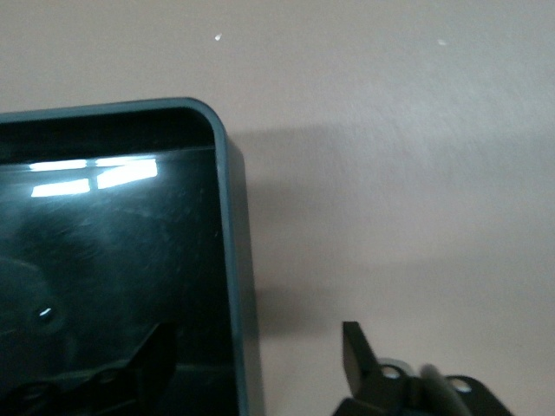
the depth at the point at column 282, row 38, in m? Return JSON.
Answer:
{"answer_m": 0.202}
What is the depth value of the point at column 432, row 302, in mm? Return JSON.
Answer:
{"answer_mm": 217}
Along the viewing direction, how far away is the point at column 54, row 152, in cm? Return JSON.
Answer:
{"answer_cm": 17.8}
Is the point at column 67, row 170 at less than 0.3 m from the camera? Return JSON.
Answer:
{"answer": true}
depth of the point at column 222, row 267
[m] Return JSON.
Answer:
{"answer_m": 0.202}
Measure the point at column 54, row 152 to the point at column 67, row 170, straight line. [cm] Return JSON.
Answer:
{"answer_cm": 1.9}
